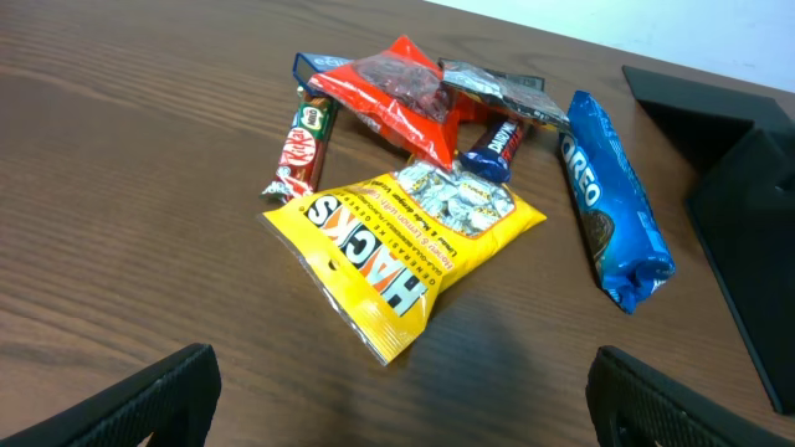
hand lined up w/ the blue packet located at (311, 62) to within 4 cm? Yes or no? Answer: no
how far do my fingers have to go to hit the red bag located at (385, 86), each way
[centimeters] Answer: left 1.0 cm, up 3.4 cm, forward 23.1 cm
Relative to the gripper, how far over to the left or right is the blue Oreo pack located at (630, 253) in centimeters? Answer: right 14.3 cm
How much further along its pointing direction must the tool tip go to reach the level of the blue packet located at (311, 62) in centimeters? Answer: 27.0 cm
